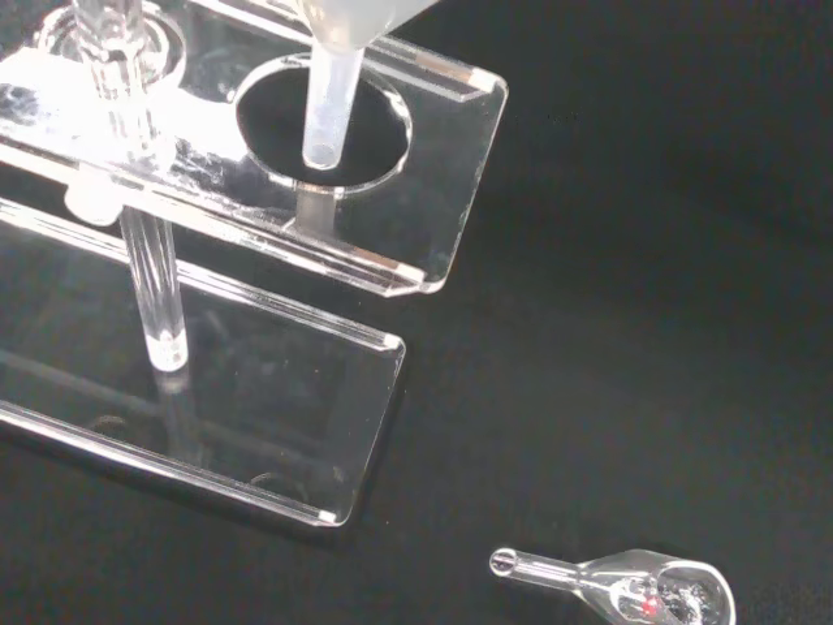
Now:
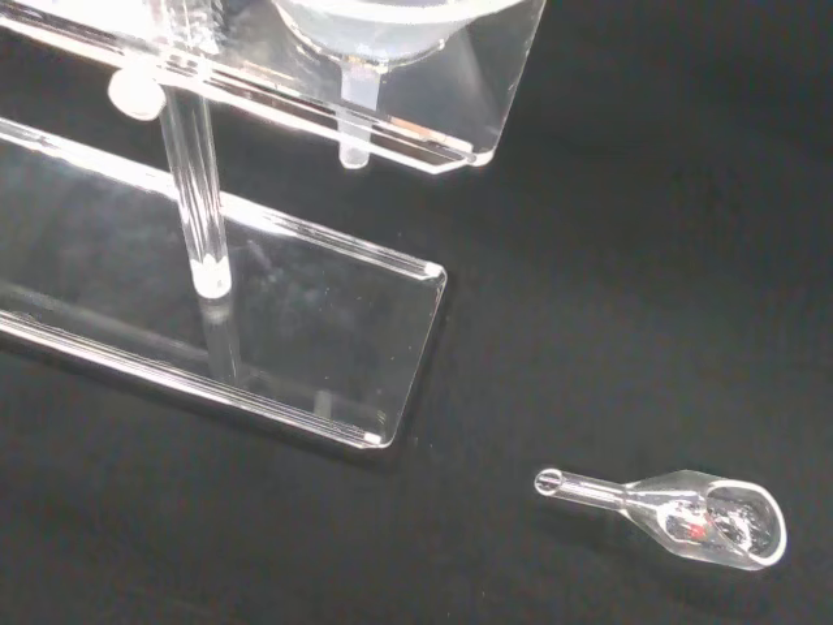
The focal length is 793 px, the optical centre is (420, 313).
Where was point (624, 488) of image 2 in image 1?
[577, 568]
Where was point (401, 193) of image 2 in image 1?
hidden
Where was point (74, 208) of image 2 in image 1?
[30, 277]
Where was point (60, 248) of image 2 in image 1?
[14, 317]
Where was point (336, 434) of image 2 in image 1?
[290, 511]
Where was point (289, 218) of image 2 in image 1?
[248, 287]
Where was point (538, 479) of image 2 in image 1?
[493, 559]
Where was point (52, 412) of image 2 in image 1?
[1, 489]
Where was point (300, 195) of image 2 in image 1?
[260, 264]
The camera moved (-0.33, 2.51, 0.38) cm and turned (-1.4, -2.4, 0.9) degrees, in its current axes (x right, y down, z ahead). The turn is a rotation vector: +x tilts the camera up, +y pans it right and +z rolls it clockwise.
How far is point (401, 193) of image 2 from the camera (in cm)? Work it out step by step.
In image 1: hidden, so can't triangulate
Depth by eye ~ 40.5 cm
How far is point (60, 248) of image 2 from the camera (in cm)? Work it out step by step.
In image 1: (14, 317)
Lens distortion: small
Without the rotation = (14, 317) rotated by (1.4, 2.4, -0.9) degrees = (55, 304)
Disparity in y = 304 - 248 = 56 px
Pixels from centre = 304 - 313 = -9 px
Depth = (focal length * move down - pixels from centre * move ahead) / disparity = (793 * 2.51 - (-9) * 0.38) / 56 = (1990.43 - (-3.42)) / 56 = 1993.85 / 56 = 35.6 cm
